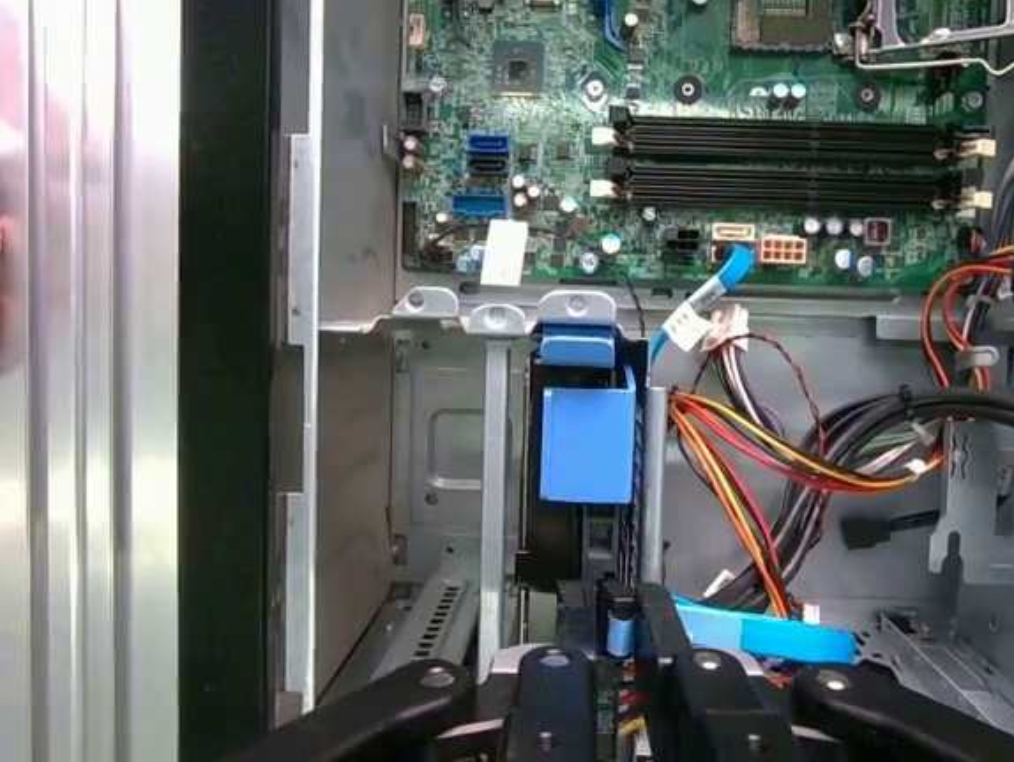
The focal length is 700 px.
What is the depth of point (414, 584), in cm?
31.8
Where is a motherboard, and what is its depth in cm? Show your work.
Pixel: (642, 85)
Edges: (404, 92), (987, 103)
Apparent size = √((987 − 404)² + (103 − 92)²) = 583 px
Physical size ≈ 24.5 cm
Depth = focal length × physical size / apparent size = 700 × 24.5 / 583 = 29.4 cm
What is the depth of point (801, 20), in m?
0.292
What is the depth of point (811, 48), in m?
0.291
